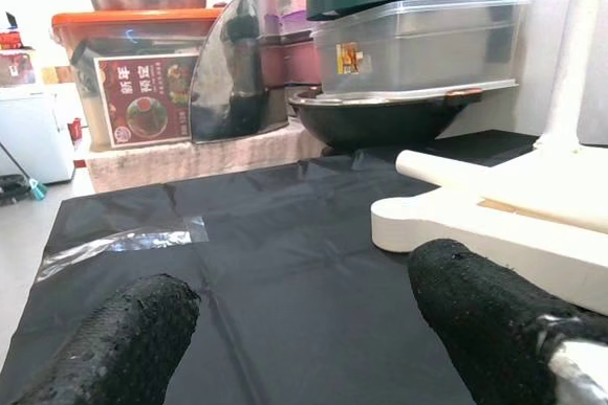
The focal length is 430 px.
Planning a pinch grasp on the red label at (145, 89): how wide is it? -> Something like 7.3 in.
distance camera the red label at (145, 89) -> Looks like 37.4 in.
